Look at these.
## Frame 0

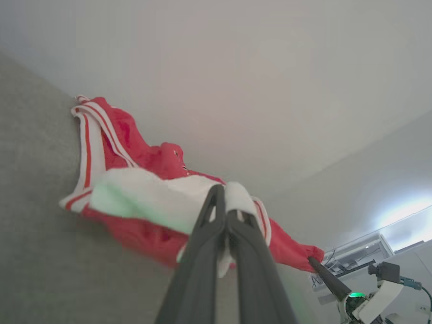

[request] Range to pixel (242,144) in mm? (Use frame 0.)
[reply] 582 mm
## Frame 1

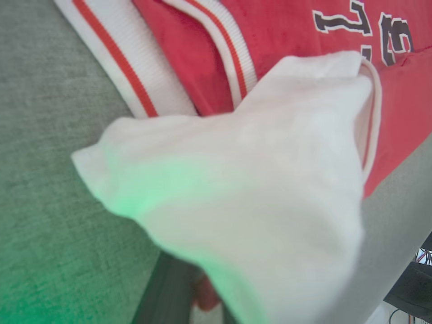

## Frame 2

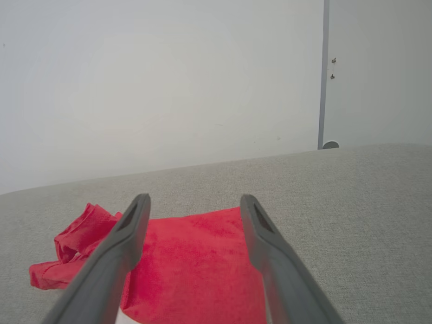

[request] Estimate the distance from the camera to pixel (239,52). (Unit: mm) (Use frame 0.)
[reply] 415 mm
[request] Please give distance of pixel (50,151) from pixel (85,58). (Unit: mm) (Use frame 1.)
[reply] 34 mm
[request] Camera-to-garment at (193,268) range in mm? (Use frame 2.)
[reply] 197 mm
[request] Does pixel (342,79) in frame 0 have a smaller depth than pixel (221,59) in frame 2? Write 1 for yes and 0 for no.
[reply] 1
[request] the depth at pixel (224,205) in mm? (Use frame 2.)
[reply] 327 mm
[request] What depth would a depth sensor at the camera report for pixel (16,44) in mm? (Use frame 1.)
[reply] 63 mm
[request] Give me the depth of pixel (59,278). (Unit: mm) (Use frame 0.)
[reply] 149 mm
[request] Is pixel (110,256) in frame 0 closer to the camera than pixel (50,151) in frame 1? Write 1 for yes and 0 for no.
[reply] 0
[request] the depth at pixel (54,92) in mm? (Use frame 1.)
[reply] 68 mm
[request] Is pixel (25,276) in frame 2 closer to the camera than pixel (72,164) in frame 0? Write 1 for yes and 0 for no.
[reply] 0
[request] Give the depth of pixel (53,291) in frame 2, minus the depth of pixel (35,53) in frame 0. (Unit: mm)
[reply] -130 mm
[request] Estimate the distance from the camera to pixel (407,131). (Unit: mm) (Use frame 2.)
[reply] 635 mm
